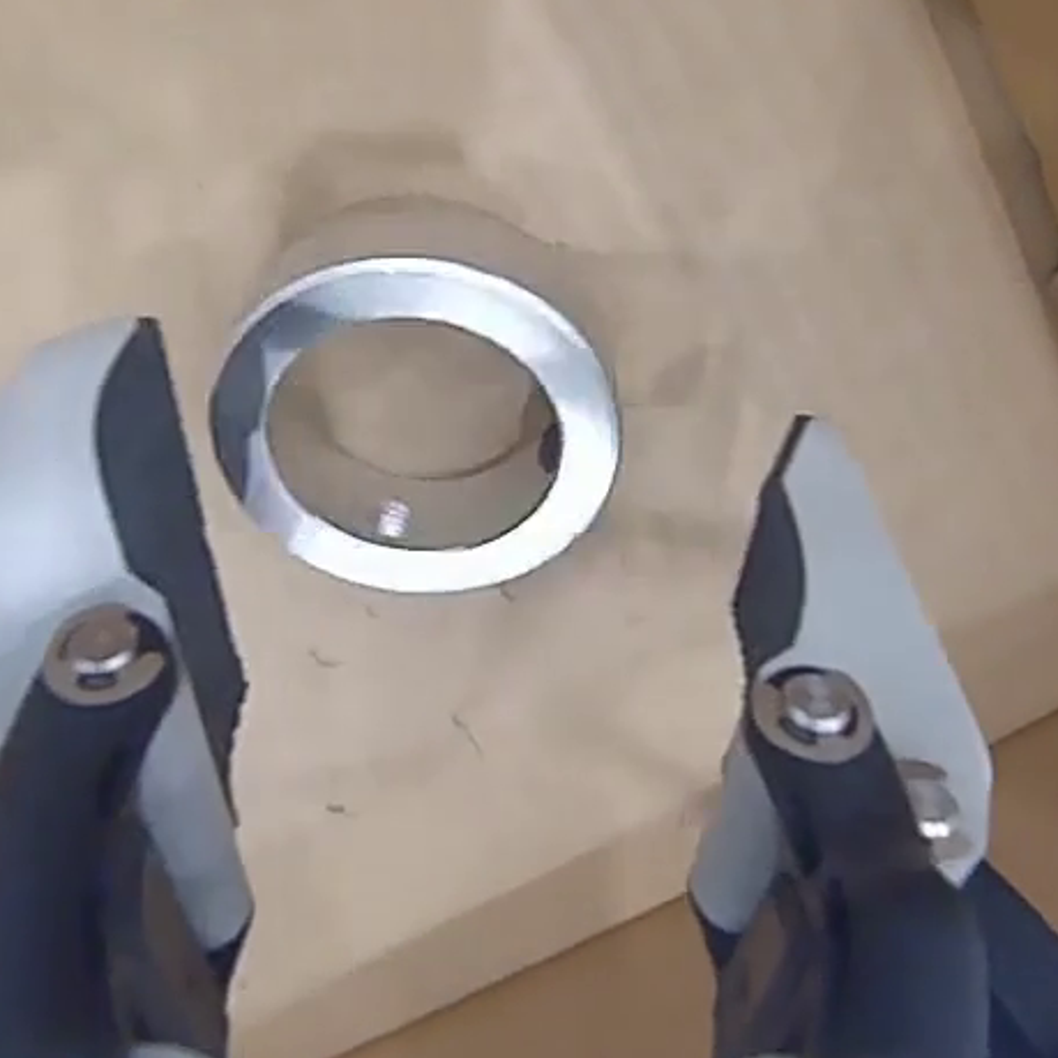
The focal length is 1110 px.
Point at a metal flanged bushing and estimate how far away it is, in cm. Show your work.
Position in the image: (372, 526)
Edges: (237, 496), (578, 322)
Size in the image = √((578 − 237)² + (496 − 322)²) = 383 px
Real size ≈ 4.6 cm
Distance from the camera = focal length × real size ÷ size in the image = 1110 × 4.6 ÷ 383 = 13.3 cm
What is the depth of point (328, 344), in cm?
14.6
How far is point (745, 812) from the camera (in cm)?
8.8
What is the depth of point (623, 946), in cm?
18.7
